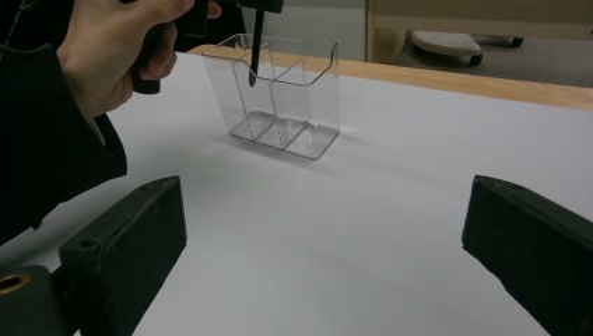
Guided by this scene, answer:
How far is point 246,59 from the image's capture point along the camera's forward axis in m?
0.338

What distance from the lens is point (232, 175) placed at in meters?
0.315

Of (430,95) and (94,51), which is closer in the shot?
(94,51)

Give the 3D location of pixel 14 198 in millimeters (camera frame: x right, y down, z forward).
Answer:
(-214, 22, 230)

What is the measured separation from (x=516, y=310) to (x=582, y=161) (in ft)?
0.562

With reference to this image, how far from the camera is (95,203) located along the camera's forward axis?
310 mm

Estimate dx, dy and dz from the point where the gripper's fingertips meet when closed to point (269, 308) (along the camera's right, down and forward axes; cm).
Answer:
(-2.7, 8.7, 9.4)

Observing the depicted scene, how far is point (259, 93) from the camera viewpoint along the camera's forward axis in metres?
0.294

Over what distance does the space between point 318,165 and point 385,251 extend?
0.371 feet

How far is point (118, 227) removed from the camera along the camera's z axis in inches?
2.53

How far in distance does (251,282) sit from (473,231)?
0.172 m

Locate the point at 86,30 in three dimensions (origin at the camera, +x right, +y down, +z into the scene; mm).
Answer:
(-151, -100, 218)

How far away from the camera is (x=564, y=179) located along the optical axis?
25.5cm

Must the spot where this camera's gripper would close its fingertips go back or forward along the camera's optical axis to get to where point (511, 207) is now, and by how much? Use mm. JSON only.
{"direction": "back", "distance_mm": 37}

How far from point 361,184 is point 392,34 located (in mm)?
1635

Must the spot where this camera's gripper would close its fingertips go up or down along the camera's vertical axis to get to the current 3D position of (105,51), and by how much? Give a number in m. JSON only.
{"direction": "up", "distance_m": 0.092}

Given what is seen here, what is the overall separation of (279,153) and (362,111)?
0.120 m

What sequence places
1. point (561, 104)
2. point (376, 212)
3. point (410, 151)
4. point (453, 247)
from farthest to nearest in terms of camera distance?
point (561, 104) > point (410, 151) > point (376, 212) > point (453, 247)

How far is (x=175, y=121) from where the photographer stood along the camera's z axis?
1.359ft

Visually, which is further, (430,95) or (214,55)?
(430,95)

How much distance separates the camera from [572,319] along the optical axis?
0.210 feet

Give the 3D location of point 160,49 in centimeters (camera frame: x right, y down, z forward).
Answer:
(-10.9, -9.6, 24.3)

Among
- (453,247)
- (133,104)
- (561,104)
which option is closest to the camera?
(453,247)

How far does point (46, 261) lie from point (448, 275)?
32.6 cm

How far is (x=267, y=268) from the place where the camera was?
230 millimetres

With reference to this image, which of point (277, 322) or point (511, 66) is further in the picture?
point (511, 66)

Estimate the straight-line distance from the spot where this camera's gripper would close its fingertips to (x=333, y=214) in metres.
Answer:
0.153
